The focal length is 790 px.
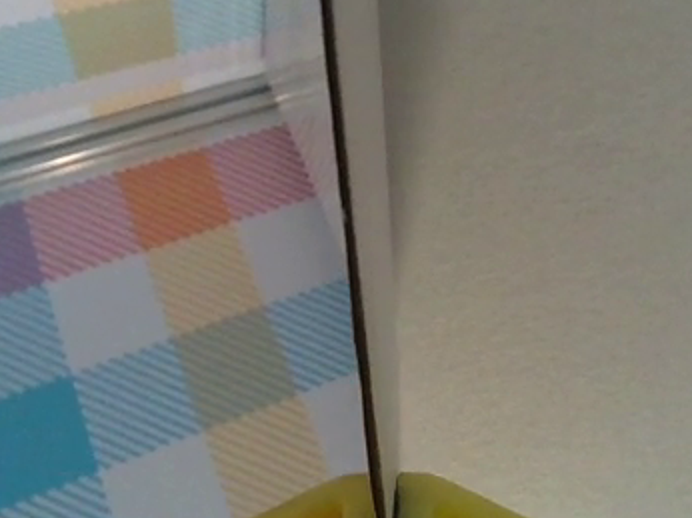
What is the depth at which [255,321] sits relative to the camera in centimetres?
71.8

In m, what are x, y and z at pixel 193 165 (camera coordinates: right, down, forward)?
(-0.148, -0.092, 0.766)

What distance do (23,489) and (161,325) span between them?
17.0cm

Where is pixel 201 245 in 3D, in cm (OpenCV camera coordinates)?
(-13.5, -1.4, 73.8)

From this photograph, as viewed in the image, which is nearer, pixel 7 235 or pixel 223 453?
pixel 223 453

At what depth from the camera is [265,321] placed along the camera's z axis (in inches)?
28.31

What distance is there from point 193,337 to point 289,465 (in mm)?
140

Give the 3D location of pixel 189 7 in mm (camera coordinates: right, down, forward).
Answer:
(-130, -209, 645)

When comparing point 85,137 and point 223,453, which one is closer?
point 223,453

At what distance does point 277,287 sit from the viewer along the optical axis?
731 millimetres

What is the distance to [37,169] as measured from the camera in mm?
731

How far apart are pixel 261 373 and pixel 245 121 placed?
251 mm

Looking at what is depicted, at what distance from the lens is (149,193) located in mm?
751

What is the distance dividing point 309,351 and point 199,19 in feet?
0.999

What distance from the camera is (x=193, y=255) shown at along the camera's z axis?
734 millimetres

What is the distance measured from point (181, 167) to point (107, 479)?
0.958 ft

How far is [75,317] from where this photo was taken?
0.702 metres

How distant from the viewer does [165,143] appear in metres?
0.764

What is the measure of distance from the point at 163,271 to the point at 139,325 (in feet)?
0.177

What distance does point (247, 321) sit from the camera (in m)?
0.717

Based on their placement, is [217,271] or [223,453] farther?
[217,271]
